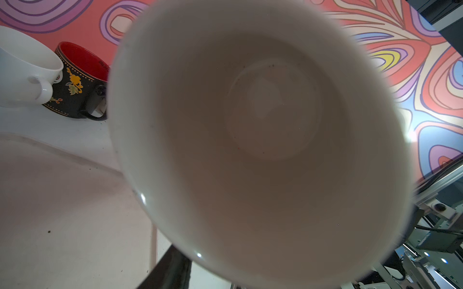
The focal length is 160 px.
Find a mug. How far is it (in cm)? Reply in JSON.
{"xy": [79, 86], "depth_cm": 32.9}
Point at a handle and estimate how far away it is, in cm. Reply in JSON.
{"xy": [44, 97], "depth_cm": 26.0}
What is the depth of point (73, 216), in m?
0.250
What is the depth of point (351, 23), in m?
0.601
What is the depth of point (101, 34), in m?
0.489
